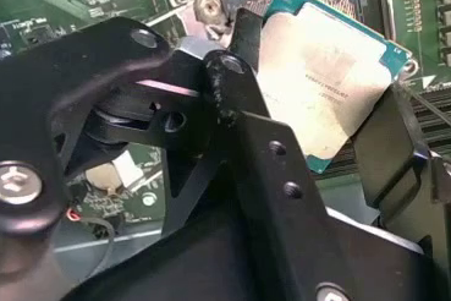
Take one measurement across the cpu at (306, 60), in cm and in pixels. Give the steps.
Actual size: about 4.5 cm
Edges: (263, 19), (367, 117)
Size in pixels = sqrt((367 - 263)^2 + (117 - 19)^2) = 143 px
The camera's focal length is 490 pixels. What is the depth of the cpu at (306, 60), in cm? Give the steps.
Distance = focal length * actual size / size in pixels = 490 * 4.5 / 143 = 15.4 cm
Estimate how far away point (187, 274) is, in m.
0.065
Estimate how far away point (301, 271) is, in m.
0.065
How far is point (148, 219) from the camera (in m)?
0.274
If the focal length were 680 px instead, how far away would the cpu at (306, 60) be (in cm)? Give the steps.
Distance = focal length * actual size / size in pixels = 680 * 4.5 / 143 = 21.4 cm
